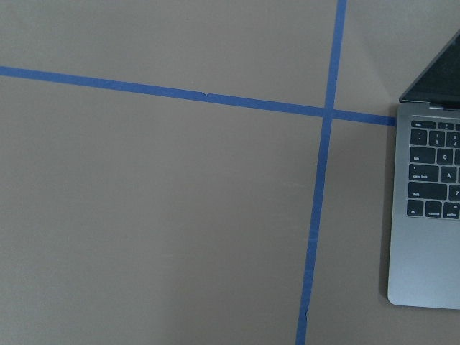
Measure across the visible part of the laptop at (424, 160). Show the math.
True span ≈ 24.1 cm
Edge pixels: (424, 70), (424, 306)
Span in pixels = 306 - 70 = 236 px
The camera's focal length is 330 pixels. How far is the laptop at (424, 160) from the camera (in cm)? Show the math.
Distance from the camera = focal length × true span / span in pixels = 330 × 24.1 / 236 = 33.7 cm
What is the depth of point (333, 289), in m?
0.36
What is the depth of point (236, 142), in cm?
36.2
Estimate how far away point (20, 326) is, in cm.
35.6
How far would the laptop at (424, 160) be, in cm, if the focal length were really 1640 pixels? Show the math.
Distance from the camera = focal length × true span / span in pixels = 1640 × 24.1 / 236 = 167.5 cm
